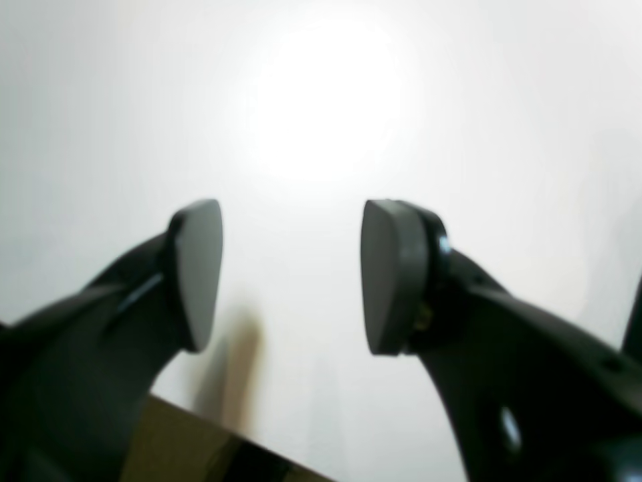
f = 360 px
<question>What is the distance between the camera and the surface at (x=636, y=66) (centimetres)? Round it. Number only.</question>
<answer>26</answer>
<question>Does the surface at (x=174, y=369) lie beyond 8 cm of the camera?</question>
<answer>yes</answer>
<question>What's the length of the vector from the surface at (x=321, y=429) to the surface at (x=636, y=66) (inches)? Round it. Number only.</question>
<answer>12</answer>
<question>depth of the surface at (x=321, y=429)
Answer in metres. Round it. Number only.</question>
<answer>0.18</answer>
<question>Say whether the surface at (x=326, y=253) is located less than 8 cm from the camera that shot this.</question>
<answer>no</answer>
